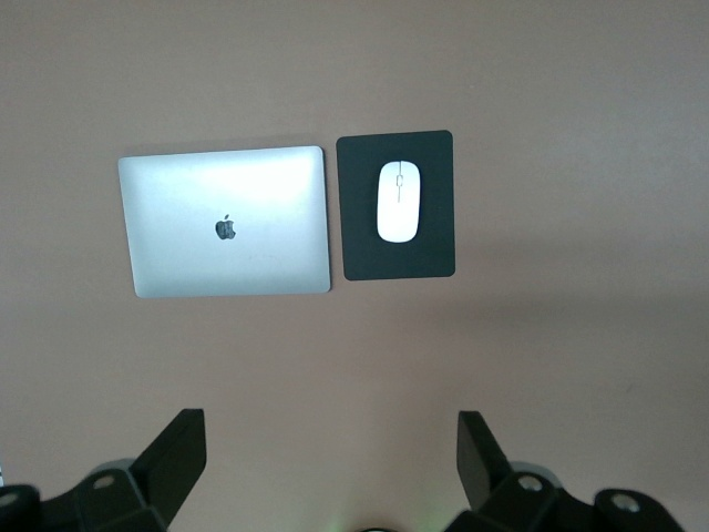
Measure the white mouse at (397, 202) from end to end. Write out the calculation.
Actual size ≈ 11.3 cm
Edge pixels: (396, 242), (400, 161)
Size in pixels = √((400 − 396)² + (242 − 161)²) = 81 px
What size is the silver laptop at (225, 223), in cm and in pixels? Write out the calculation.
Actual size ≈ 30.5 cm
Edge pixels: (126, 230), (325, 218)
Size in pixels = √((325 − 126)² + (230 − 218)²) = 199 px
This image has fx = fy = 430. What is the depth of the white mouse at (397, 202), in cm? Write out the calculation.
Depth = focal length × actual size ÷ size in pixels = 430 × 11.3 ÷ 81 = 60.0 cm
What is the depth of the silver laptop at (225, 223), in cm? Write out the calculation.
Depth = focal length × actual size ÷ size in pixels = 430 × 30.5 ÷ 199 = 65.9 cm
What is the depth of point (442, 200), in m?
0.618
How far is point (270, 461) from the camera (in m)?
0.706
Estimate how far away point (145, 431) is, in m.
0.709
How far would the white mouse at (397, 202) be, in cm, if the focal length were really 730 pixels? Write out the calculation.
Depth = focal length × actual size ÷ size in pixels = 730 × 11.3 ÷ 81 = 101.8 cm
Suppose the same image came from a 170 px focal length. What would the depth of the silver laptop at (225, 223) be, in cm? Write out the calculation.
Depth = focal length × actual size ÷ size in pixels = 170 × 30.5 ÷ 199 = 26.1 cm
